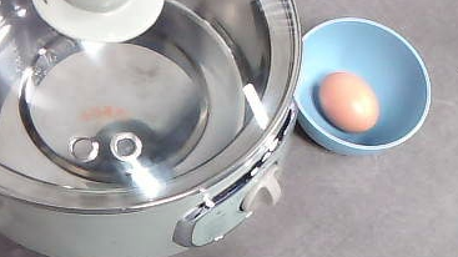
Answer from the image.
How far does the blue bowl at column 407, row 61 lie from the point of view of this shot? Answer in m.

I'd estimate 0.474 m.

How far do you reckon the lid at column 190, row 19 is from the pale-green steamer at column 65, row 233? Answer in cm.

Somewhere around 21.2 cm.

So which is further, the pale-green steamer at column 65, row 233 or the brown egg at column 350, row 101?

The brown egg is more distant.

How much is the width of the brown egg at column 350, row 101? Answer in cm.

I'd say 4.8 cm.

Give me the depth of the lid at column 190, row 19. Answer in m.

Approximately 0.456 m.

